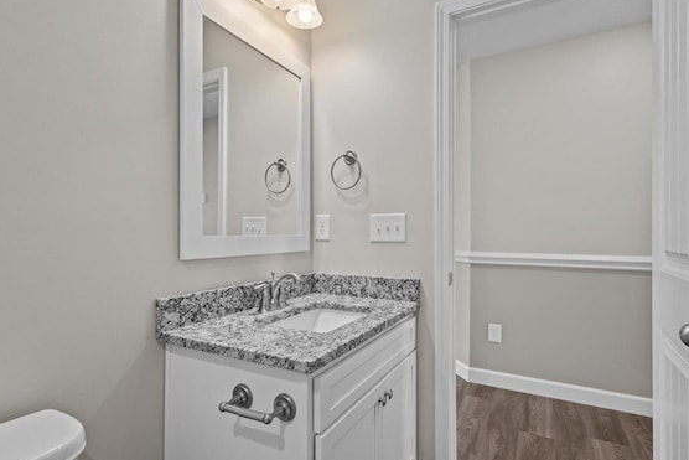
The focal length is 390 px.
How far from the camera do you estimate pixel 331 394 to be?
3.35 ft

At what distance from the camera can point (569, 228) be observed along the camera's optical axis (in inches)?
102

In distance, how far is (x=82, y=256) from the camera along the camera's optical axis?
3.37 ft

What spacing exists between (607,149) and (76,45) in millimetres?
2783

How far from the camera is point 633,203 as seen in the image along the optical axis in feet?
7.89

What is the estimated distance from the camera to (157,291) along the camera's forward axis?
1214 millimetres

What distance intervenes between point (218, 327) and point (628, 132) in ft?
8.65

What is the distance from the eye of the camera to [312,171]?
1.96 m

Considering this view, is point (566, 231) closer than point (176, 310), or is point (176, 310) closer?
point (176, 310)

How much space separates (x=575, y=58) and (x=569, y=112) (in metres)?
0.35

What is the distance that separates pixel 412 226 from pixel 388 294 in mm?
322

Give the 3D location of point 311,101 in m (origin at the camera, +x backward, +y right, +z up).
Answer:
(-1.98, -0.16, 0.64)

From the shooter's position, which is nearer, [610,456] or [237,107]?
[237,107]

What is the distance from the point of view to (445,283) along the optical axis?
1.65m

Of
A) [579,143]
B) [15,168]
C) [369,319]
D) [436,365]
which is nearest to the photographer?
[15,168]

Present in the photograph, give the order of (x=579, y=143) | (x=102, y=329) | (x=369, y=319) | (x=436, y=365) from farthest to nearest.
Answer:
(x=579, y=143) > (x=436, y=365) > (x=369, y=319) > (x=102, y=329)

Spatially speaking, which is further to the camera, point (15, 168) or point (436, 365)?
point (436, 365)

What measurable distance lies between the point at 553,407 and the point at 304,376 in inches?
87.4

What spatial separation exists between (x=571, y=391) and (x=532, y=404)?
0.28 meters

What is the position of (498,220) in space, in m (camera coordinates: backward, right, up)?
(-2.84, 1.12, 0.07)

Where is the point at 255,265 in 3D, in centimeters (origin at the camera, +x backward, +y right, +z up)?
(-162, -37, -15)

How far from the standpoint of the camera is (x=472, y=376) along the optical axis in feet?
9.50

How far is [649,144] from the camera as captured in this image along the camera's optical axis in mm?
2381
